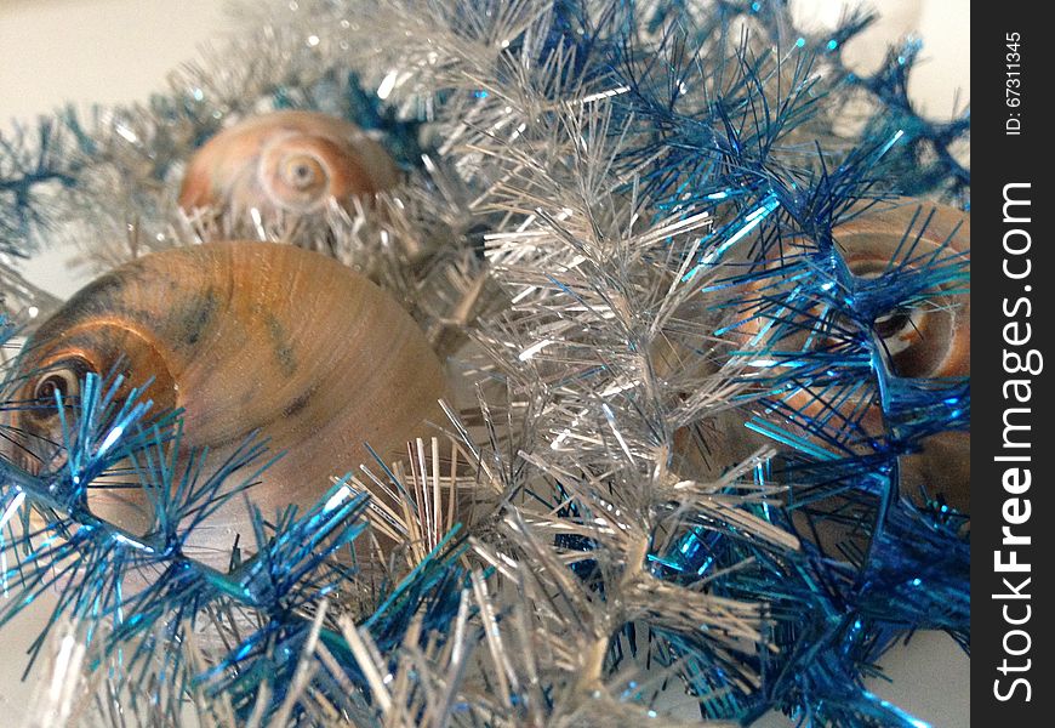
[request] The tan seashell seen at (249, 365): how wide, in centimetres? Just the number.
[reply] 5.8
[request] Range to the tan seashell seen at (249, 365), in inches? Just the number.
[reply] 8.2
